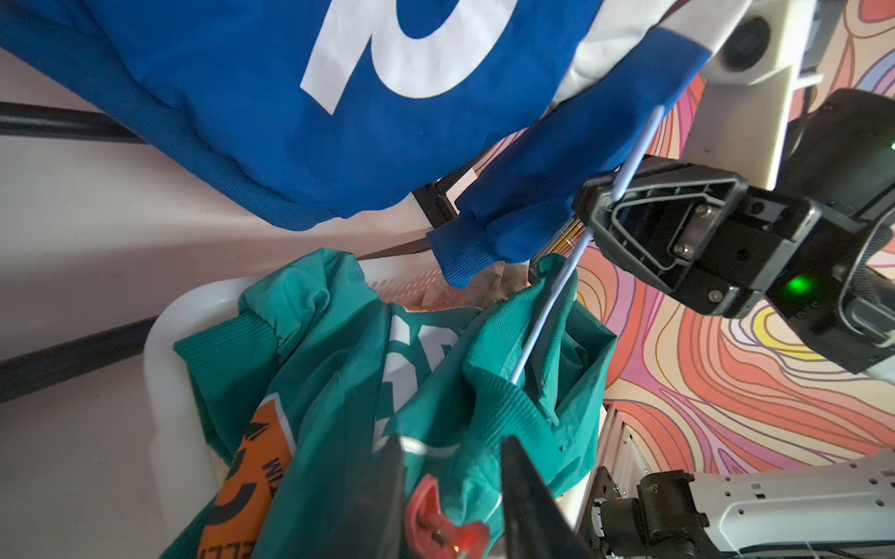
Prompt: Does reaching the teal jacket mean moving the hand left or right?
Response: The lateral correction needed for the teal jacket is to the left.

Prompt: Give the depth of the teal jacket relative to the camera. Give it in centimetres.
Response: The distance from the camera to the teal jacket is 16.1 cm.

